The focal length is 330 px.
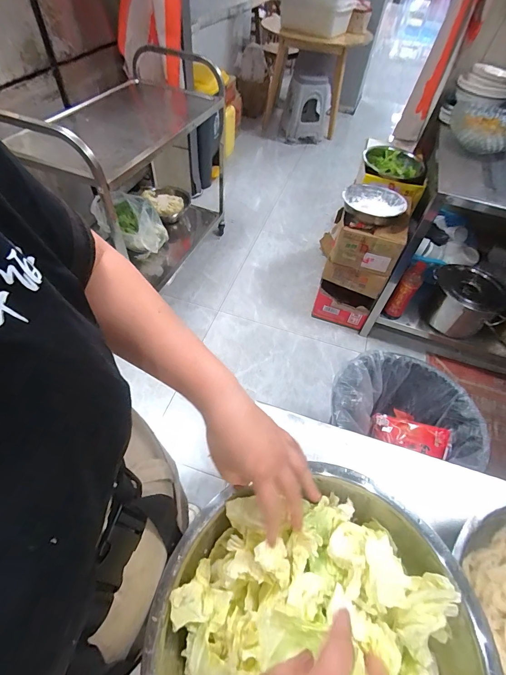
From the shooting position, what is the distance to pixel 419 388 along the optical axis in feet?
3.636

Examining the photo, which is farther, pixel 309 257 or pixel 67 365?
pixel 309 257

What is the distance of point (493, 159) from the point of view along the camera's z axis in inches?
53.20

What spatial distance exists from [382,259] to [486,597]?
1.152 meters

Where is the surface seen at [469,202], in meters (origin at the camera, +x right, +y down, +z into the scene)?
(0.777, -0.484, 1.178)

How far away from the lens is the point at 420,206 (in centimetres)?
182.6

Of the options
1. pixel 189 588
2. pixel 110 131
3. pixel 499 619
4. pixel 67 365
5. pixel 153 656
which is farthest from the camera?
pixel 110 131

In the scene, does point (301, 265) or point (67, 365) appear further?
point (301, 265)

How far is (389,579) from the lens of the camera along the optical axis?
1.183 ft

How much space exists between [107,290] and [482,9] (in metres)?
1.685

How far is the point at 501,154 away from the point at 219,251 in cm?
145.9

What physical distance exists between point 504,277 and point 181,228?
1743mm

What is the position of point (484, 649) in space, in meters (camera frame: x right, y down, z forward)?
(0.232, 0.313, 0.328)

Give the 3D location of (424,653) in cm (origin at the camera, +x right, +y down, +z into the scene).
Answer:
(19.0, 35.0, 36.3)

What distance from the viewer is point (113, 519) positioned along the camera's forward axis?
0.263 metres

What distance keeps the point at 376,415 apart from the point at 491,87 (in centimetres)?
146.3

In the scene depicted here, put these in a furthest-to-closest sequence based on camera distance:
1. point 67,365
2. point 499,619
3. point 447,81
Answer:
point 447,81
point 499,619
point 67,365

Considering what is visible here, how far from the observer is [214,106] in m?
1.546

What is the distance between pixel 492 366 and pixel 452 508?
1397mm

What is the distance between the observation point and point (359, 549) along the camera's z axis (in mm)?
376

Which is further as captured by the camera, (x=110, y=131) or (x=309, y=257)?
(x=309, y=257)

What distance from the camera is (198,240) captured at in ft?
6.408

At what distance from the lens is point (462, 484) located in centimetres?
54.6
